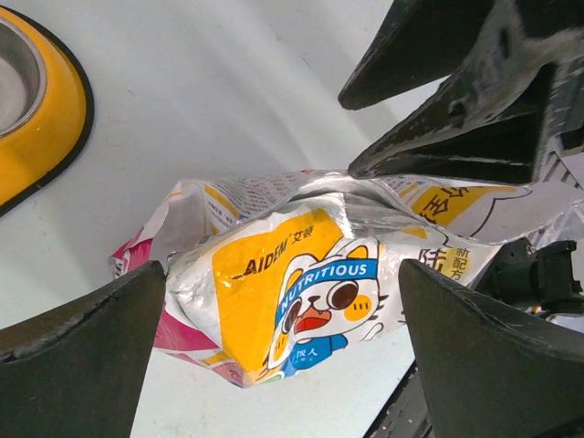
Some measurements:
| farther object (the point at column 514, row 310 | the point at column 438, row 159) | point at column 438, row 159 |
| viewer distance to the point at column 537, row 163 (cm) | 14 |
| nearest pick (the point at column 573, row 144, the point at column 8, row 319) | point at column 573, row 144 |
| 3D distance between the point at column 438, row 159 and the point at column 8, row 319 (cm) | 38 |
